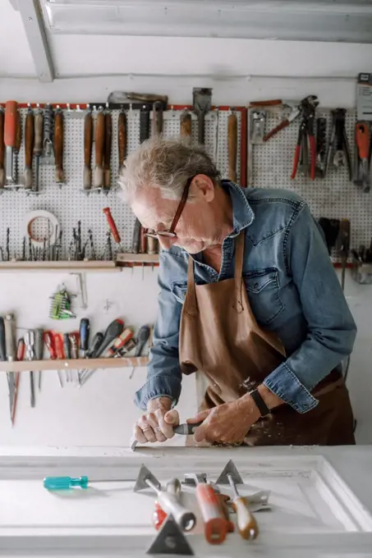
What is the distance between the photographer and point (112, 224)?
2678mm

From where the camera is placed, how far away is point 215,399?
1742 millimetres

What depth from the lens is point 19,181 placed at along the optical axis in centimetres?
269

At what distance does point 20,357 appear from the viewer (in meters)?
2.69

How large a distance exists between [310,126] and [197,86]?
63cm

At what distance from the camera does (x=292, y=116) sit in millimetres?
2684

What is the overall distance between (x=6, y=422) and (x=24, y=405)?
13cm

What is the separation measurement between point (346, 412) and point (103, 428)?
5.09 ft

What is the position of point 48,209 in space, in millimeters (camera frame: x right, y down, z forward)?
(-715, -362, 2721)

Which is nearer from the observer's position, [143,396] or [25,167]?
[143,396]

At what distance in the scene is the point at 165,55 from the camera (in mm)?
2676

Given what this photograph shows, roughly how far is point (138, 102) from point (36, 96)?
1.75 feet

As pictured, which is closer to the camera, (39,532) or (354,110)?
(39,532)

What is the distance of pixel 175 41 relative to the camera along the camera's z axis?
2613 mm

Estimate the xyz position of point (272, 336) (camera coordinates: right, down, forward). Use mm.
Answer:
(251, 166, 1520)

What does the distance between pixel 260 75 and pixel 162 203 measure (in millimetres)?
1662

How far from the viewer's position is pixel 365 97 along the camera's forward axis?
2.74 m

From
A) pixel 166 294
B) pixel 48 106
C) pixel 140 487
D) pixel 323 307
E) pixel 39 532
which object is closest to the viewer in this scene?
pixel 39 532

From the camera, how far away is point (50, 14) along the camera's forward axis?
1977mm

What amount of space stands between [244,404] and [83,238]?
1603 mm

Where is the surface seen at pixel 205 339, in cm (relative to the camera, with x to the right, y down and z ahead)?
(6, 19, 162)

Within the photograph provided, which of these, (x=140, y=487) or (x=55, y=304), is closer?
(x=140, y=487)

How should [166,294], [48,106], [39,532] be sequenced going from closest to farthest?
1. [39,532]
2. [166,294]
3. [48,106]
